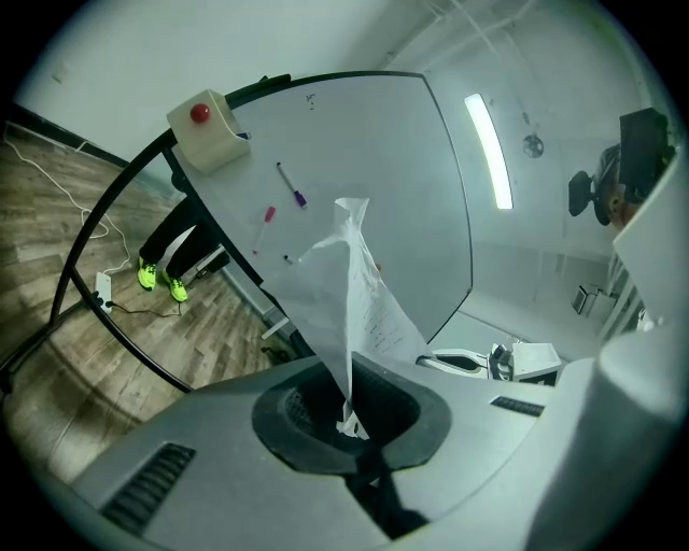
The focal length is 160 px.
Is the spot at [451, 198] or is the spot at [331, 200] the farther one from the camera?
Answer:
the spot at [451, 198]
How far away does the spot at [406, 274] sit from the point where this was shot? I need it in metres. A rough figure will do.
Answer:
approx. 0.59 metres
Find the real distance, not the image one, between the spot at [331, 200] and the spot at [451, 198]. I need it in metres. A rough figure will do.
Answer:
approx. 0.57 metres
If you measured straight from the spot at [385, 270] to the spot at [461, 288] with a ruler, what would you get? I need it in metres. A rough figure will do.
Answer:
approx. 0.67 metres
